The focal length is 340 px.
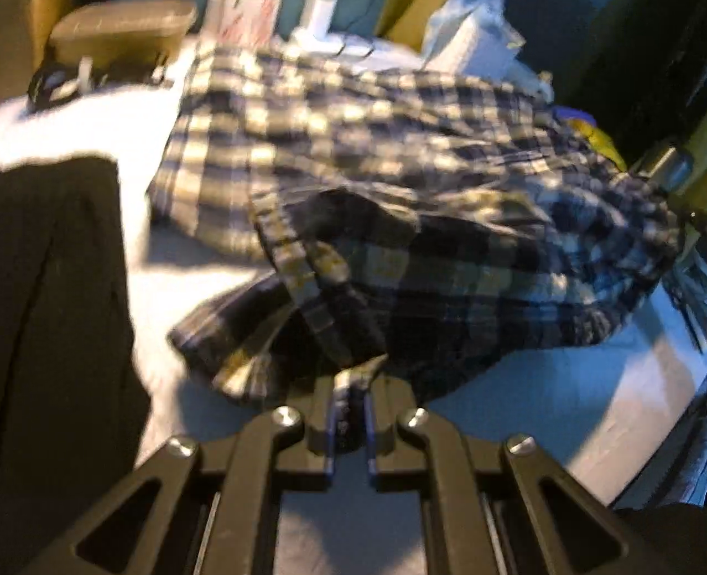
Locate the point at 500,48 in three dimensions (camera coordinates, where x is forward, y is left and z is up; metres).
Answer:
(0.344, -0.200, 0.315)

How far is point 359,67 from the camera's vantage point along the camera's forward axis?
36.9 centimetres

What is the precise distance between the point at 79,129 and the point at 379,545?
343 millimetres

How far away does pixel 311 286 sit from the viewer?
0.323 feet

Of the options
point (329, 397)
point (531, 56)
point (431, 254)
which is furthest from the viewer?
point (531, 56)

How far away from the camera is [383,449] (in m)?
0.075

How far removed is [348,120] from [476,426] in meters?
0.255

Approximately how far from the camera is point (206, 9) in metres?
0.290

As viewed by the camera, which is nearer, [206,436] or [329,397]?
[329,397]

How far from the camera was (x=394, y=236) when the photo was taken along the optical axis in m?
0.111

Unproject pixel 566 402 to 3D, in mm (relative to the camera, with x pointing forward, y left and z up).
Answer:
(210, -159, -87)

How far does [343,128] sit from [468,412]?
0.235 metres

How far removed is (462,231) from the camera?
115mm

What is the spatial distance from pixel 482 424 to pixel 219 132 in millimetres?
265

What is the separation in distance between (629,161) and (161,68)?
1242 mm

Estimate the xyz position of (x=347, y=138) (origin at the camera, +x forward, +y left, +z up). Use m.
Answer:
(0.256, 0.005, 0.119)

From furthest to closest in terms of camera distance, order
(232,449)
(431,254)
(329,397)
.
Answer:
(431,254) → (329,397) → (232,449)

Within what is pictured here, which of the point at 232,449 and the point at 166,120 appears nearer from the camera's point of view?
the point at 232,449

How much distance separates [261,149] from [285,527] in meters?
0.230

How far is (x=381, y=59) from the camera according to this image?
14.95 inches

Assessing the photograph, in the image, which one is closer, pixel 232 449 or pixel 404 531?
pixel 232 449

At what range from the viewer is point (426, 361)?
0.433 ft

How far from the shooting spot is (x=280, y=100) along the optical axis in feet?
0.861
